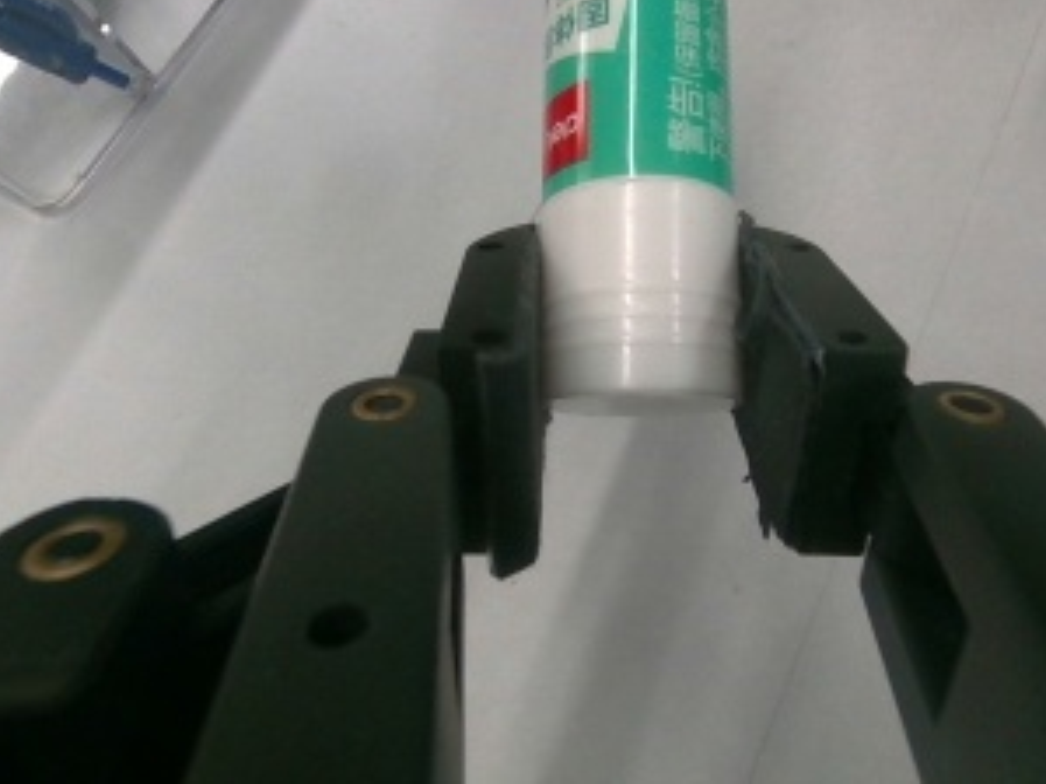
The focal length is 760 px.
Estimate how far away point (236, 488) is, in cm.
16.6
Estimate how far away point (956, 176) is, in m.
0.18
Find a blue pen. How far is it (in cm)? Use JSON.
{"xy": [19, 26], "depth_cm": 16.6}
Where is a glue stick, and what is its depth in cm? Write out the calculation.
Position in the image: (638, 215)
Opposite edges: (543, 180), (729, 180)
Apparent size = 729 - 543 = 186 px
Real size ~ 2.4 cm
Depth = focal length * real size / apparent size = 760 * 2.4 / 186 = 9.8 cm
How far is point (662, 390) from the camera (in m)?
0.09
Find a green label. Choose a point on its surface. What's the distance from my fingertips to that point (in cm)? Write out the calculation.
Where the fingertips would meet: at (617, 330), depth ~ 10.8 cm
Green label: at (638, 22), depth ~ 9.7 cm
Forward = object depth - fingertip depth = 9.7 - 10.8 = -1.1 cm
Right of the fingertips ~ 0.2 cm
Down from the fingertips ~ -3.9 cm
Distance = sqrt(forward**2 + right**2 + down**2) = sqrt((-1.1)**2 + 0.2**2 + (-3.9)**2) = 4.1 cm
